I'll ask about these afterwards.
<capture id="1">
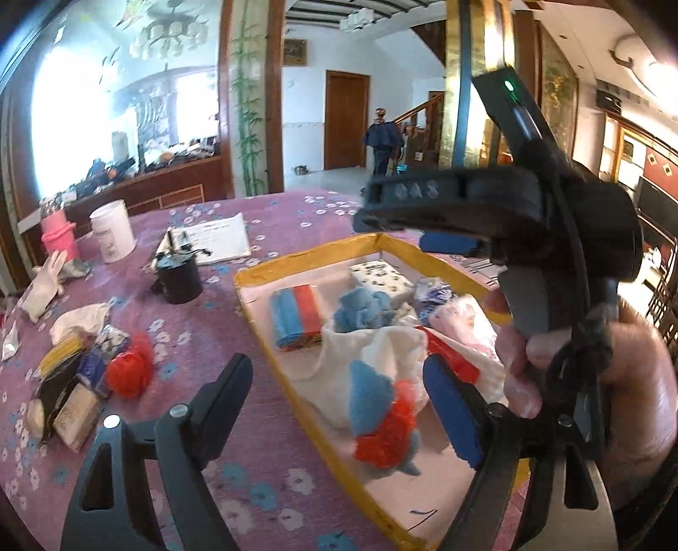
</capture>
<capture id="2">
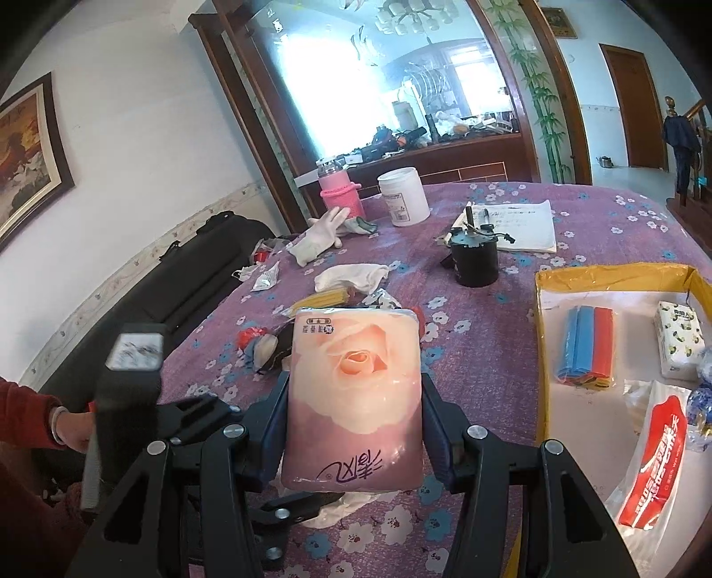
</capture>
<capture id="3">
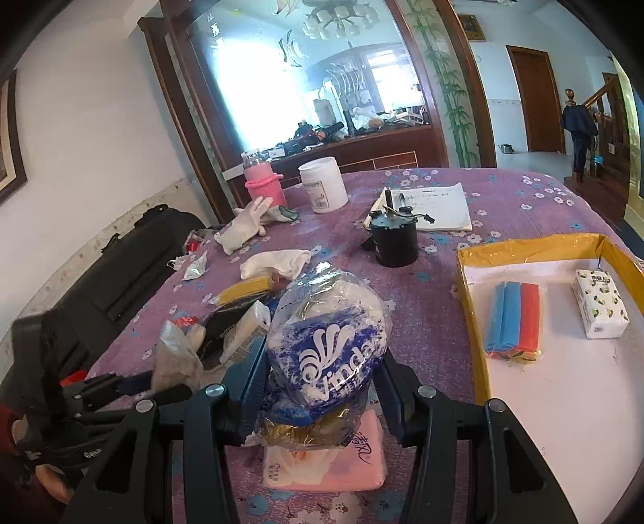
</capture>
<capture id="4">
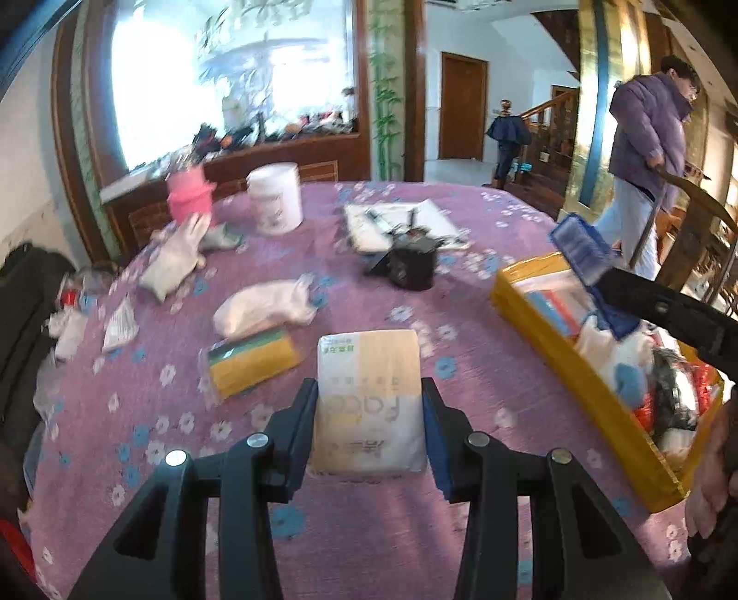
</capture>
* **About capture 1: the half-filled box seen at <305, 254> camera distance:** 330 millimetres
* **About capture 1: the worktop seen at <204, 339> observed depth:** 250 millimetres
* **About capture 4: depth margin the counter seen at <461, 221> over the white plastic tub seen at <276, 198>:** 76 millimetres
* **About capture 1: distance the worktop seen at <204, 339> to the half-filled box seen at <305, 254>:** 163 millimetres
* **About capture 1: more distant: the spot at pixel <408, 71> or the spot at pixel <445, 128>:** The spot at pixel <408, 71>
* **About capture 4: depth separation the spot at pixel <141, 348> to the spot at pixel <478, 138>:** 3888 millimetres
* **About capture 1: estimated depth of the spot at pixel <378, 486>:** 139 millimetres
